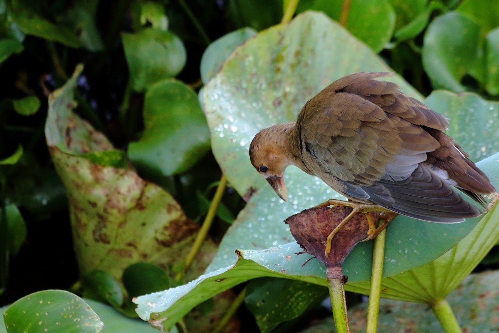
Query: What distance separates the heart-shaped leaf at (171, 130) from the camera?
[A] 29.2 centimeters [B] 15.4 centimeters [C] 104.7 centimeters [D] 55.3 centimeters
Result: C
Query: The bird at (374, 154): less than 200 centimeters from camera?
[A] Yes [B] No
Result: A
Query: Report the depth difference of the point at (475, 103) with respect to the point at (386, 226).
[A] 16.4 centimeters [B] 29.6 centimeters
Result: A
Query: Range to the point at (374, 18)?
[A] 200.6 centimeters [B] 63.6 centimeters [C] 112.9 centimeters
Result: C
